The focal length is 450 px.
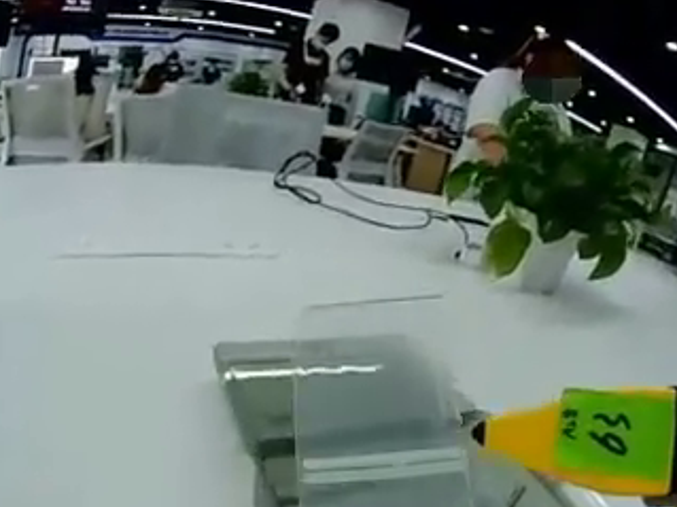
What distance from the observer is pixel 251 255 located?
0.581 meters

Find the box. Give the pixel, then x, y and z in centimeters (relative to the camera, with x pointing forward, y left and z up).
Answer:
[253, 395], at (27.7, 5.7, -9.0)

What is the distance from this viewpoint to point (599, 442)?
88mm

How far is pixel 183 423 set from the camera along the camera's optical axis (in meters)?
0.274

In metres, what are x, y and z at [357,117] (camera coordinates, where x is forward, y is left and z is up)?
(4.059, -0.154, 1.278)

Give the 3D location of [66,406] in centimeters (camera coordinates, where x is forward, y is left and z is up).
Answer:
(25.9, 19.4, -9.5)

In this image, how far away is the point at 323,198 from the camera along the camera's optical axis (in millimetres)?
992

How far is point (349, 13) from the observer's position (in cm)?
502.0

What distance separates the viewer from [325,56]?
398.4cm

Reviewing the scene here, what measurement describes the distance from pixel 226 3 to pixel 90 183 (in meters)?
5.774

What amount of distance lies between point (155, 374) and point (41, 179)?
0.737 metres

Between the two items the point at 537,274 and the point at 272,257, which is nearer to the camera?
the point at 272,257

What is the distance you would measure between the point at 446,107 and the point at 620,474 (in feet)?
19.420

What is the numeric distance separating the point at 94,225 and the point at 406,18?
5.495m

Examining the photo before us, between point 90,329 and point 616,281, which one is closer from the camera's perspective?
point 90,329

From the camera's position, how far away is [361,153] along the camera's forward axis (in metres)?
3.092

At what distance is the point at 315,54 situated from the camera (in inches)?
155.45

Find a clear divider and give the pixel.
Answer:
(376, 476)

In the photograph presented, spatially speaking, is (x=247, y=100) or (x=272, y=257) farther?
(x=247, y=100)
